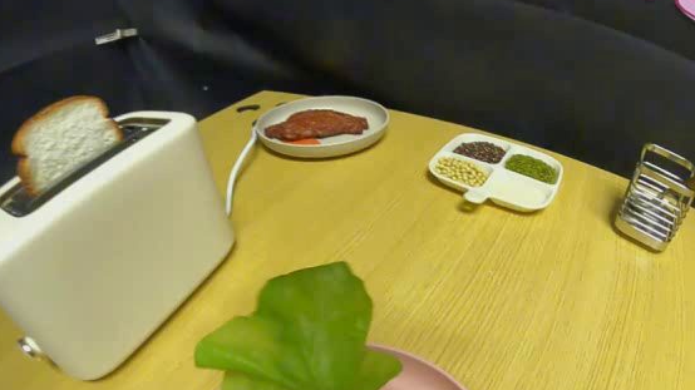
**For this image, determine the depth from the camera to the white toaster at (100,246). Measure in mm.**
246mm

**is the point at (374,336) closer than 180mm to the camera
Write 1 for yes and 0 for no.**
0

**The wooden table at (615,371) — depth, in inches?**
9.8in

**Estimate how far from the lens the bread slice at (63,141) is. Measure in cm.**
26.0cm

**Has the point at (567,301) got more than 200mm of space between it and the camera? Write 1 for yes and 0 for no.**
1

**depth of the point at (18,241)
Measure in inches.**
7.5in

